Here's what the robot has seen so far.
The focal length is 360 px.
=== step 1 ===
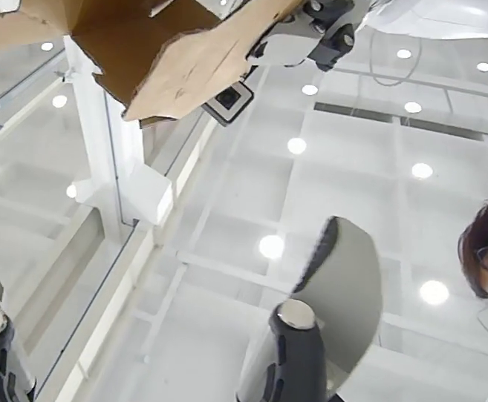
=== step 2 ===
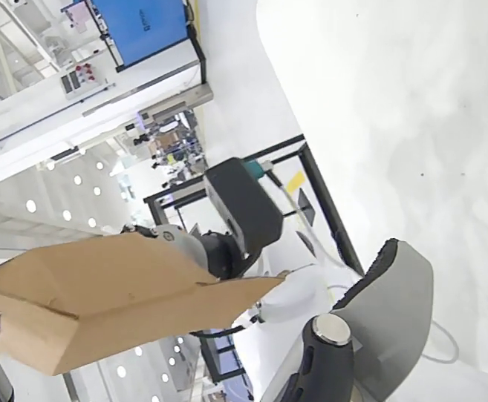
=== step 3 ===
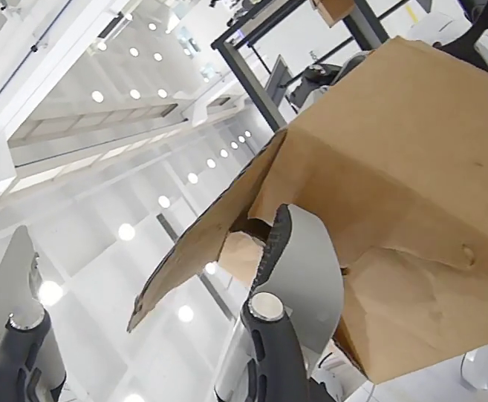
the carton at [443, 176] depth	0.4 feet
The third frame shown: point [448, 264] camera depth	0.3 feet
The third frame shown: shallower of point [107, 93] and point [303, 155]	point [303, 155]
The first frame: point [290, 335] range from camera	0.3 feet
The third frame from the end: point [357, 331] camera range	0.3 feet
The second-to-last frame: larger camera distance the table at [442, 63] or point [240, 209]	the table at [442, 63]
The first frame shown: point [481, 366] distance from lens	11.8 feet
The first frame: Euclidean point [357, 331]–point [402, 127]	18.1 feet
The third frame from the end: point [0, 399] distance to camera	0.2 feet
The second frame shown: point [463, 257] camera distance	1.4 feet
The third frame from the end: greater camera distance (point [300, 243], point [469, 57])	point [469, 57]
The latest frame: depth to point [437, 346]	0.4 feet
